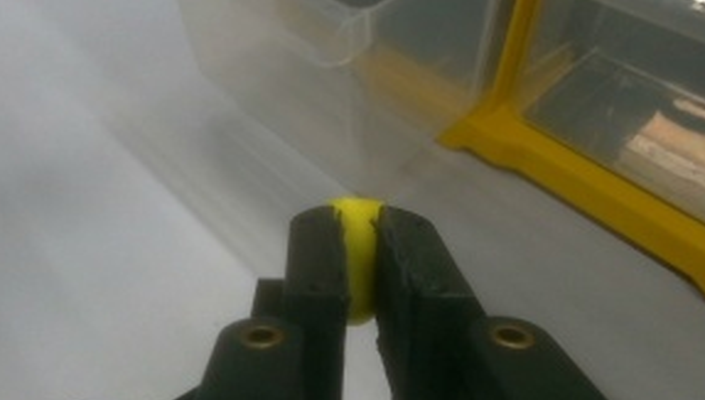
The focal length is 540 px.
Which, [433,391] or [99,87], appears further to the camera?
[99,87]

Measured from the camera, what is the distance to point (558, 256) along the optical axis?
22.2 centimetres

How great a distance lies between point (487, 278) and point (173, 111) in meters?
0.18

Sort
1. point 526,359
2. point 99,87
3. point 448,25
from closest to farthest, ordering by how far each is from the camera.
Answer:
point 526,359 < point 448,25 < point 99,87

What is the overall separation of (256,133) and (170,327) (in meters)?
0.11

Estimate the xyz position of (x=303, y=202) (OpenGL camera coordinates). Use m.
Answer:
(-0.022, -0.001, -0.238)

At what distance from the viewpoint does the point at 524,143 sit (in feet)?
0.76

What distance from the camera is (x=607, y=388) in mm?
189

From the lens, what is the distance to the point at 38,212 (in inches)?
9.13

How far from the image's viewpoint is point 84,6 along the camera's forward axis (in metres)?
0.34

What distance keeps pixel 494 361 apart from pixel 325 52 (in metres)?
0.11

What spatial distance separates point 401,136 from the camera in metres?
0.20

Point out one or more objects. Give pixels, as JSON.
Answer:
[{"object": "yellow foam earplug", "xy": [354, 251]}]

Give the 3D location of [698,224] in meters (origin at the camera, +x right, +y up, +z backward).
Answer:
(0.126, -0.009, -0.205)

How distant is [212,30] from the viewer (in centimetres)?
21.6

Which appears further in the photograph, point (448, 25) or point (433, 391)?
point (448, 25)

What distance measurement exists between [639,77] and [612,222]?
0.189ft

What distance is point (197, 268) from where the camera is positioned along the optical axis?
0.21 metres
